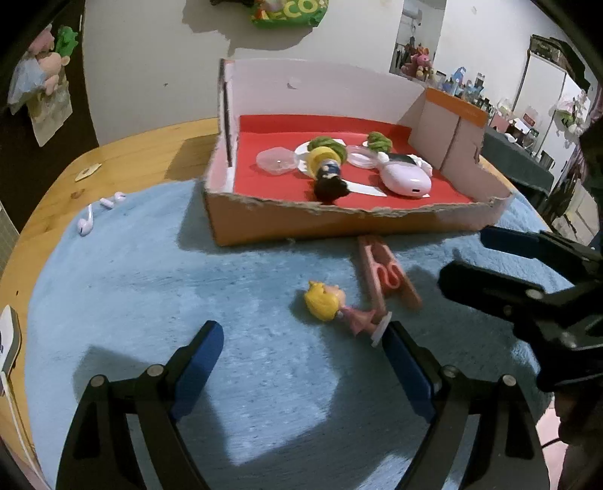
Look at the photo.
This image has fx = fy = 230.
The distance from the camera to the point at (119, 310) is one hundred thirteen millimetres.
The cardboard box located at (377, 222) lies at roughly one hundred forty-two millimetres from the camera.
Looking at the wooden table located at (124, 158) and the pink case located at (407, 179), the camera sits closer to the pink case.
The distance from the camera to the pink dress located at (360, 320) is one hundred fourteen millimetres.
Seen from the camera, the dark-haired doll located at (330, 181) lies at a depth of one hundred sixty-three millimetres.
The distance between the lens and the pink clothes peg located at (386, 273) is one hundred thirty-seven millimetres.
